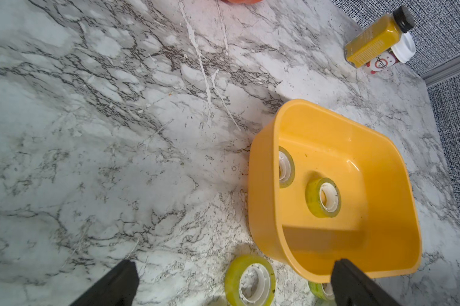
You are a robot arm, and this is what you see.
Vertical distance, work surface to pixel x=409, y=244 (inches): 2.1
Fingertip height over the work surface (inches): 3.9
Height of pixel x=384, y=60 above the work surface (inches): 1.5
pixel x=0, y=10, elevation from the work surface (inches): 0.0
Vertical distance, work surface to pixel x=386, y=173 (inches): 1.6
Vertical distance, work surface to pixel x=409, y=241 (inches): 2.1
